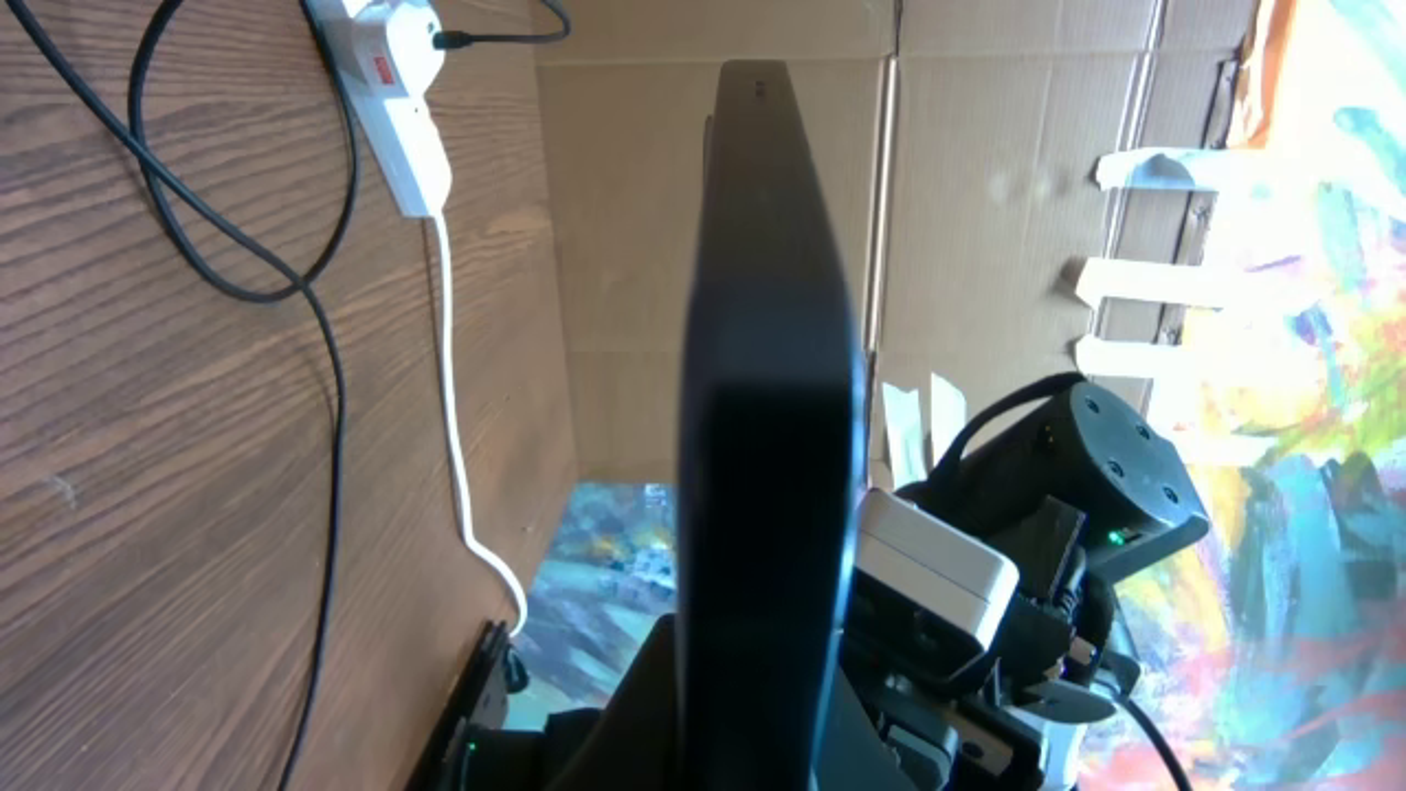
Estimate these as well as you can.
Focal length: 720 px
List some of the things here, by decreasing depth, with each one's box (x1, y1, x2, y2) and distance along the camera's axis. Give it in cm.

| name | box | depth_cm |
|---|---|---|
| colorful painted sheet | [1081, 0, 1406, 789] | 114.9 |
| brown cardboard sheet | [538, 57, 881, 481] | 90.5 |
| brown cardboard sheet | [874, 0, 1250, 413] | 86.3 |
| white power plug | [310, 0, 453, 218] | 42.7 |
| black cable | [927, 374, 1085, 492] | 28.0 |

